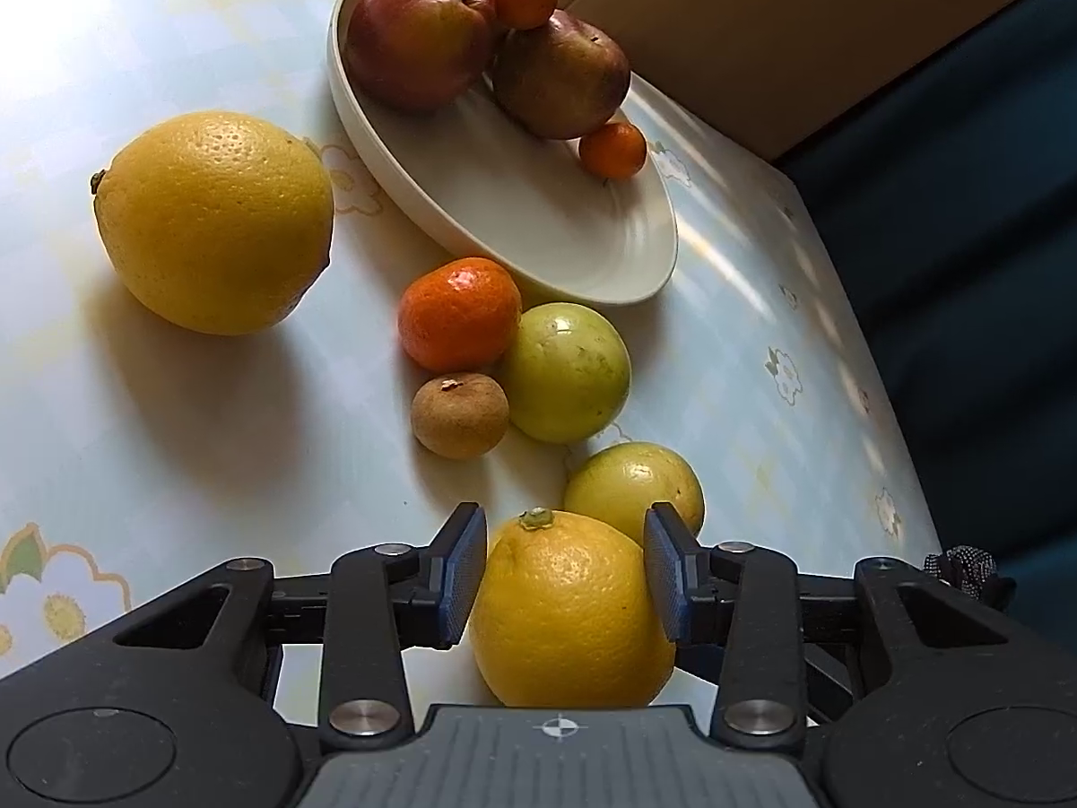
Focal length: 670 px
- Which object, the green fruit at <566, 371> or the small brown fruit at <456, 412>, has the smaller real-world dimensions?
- the small brown fruit
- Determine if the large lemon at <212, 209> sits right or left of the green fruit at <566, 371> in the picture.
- left
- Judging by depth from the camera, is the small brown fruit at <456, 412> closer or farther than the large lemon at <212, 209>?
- farther
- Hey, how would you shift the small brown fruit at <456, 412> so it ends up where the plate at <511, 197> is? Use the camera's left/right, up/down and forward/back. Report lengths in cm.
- right: 0.8 cm, up: 8.6 cm, forward: 9.7 cm
